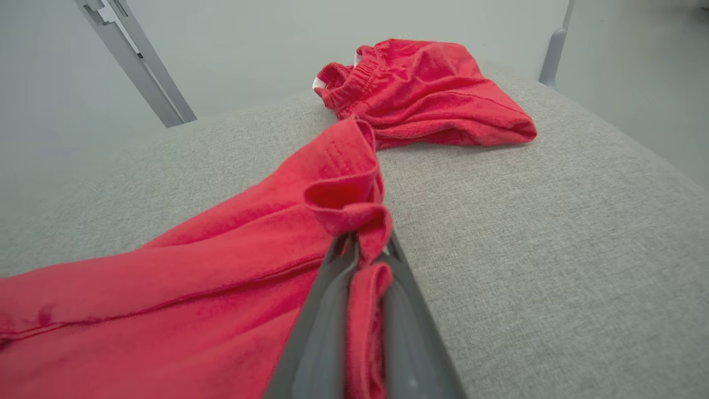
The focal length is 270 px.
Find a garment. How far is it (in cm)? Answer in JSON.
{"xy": [417, 89], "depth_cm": 22.2}
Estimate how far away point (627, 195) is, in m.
0.171
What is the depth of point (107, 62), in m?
0.544
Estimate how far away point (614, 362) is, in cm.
11.4
